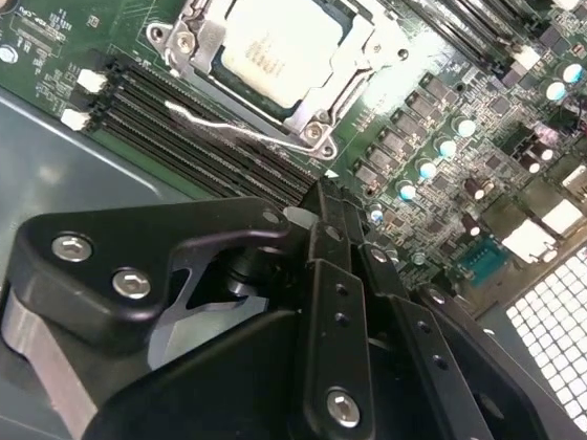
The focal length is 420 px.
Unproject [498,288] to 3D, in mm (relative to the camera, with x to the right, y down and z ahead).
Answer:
(110, 37, 219)

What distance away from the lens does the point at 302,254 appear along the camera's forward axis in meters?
0.113

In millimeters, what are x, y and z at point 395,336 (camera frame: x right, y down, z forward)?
(22, 26, 90)

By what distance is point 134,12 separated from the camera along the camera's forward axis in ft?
0.591

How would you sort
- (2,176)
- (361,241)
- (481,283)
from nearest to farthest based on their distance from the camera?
(361,241) → (2,176) → (481,283)

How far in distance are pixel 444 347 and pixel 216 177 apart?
154 millimetres

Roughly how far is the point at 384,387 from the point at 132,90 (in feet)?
0.564

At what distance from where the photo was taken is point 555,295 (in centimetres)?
19.0

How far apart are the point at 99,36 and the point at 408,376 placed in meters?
0.188

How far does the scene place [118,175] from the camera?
20.5cm

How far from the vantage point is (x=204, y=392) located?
0.203 ft

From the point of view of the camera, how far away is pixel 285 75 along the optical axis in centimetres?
18.4

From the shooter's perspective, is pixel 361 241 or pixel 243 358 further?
pixel 361 241

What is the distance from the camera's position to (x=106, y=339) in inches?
2.61

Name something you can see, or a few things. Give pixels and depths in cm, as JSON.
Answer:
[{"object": "thin silver locking lever", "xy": [224, 125], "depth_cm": 20.2}, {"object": "cpu cover", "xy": [190, 22], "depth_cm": 17.7}]

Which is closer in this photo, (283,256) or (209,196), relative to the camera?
(283,256)

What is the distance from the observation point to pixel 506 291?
0.213 metres
